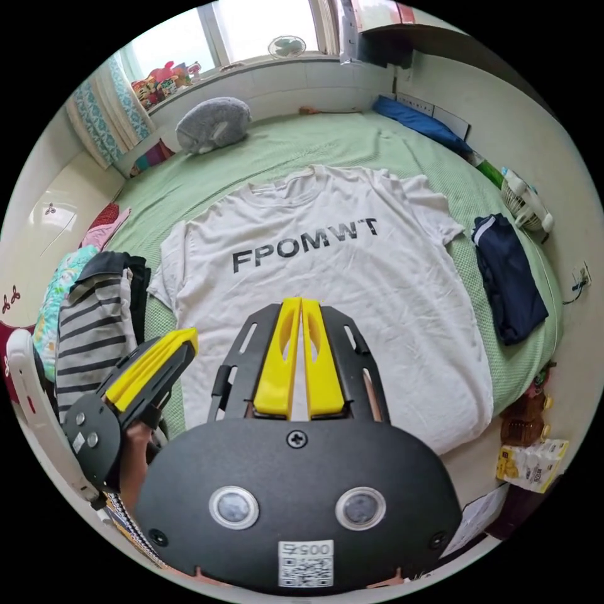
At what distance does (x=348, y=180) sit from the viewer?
330 mm

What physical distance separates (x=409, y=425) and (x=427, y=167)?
663mm

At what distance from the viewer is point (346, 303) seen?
24.6cm

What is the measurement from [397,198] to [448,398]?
0.347m

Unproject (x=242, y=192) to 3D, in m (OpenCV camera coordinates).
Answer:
(-0.147, -0.270, 0.354)

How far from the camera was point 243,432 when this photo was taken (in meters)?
0.045

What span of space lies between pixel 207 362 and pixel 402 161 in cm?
70.6

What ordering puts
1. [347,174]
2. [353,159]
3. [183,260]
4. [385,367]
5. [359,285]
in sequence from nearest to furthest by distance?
[385,367]
[359,285]
[183,260]
[347,174]
[353,159]

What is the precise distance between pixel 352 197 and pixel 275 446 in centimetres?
38.8

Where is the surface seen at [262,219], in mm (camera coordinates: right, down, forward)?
(-83, -169, 318)

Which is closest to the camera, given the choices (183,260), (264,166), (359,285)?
(359,285)

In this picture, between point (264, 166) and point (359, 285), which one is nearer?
point (359, 285)

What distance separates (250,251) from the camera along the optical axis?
0.992ft

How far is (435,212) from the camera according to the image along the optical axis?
0.917ft

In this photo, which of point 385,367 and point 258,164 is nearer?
point 385,367

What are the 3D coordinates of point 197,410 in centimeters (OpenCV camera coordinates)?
(-17.3, 17.0, 22.5)

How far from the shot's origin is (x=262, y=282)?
27.9 centimetres

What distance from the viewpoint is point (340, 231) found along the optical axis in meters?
0.283

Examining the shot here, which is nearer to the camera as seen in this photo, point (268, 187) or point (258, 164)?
point (268, 187)

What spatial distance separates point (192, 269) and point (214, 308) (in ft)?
0.332

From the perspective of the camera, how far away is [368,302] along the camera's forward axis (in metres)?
0.241

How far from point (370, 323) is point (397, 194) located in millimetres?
251

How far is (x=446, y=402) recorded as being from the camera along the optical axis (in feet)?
0.583
